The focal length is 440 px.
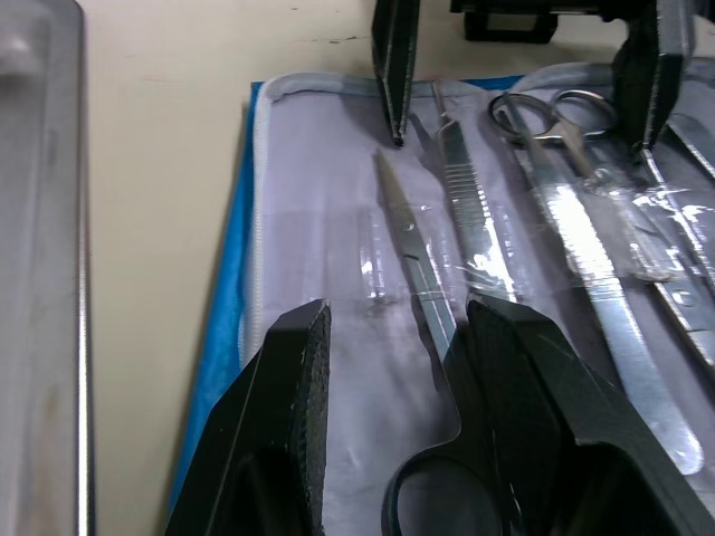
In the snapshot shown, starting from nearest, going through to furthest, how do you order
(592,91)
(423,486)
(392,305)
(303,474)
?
1. (303,474)
2. (423,486)
3. (392,305)
4. (592,91)

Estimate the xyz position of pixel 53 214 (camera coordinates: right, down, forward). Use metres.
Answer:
(-0.093, -0.016, 0.131)

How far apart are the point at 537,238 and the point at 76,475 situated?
125 mm

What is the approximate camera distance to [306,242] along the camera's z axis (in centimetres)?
12.6

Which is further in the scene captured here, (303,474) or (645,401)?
(645,401)

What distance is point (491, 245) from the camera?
0.12m

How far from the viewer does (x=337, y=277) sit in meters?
0.12

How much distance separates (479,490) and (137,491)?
0.07m

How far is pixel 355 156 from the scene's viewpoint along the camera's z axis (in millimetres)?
145

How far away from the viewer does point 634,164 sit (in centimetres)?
13.7

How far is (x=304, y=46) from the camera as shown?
0.20 metres

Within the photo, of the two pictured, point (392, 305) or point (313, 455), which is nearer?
point (313, 455)

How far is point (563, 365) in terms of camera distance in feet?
0.22

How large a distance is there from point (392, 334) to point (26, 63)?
0.635 ft

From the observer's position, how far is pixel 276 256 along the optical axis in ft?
0.40

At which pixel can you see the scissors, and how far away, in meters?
[423, 290], 0.113 meters

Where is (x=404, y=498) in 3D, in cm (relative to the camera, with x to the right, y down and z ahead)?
(0.9, 4.6, 8.8)

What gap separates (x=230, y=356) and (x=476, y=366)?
0.186ft
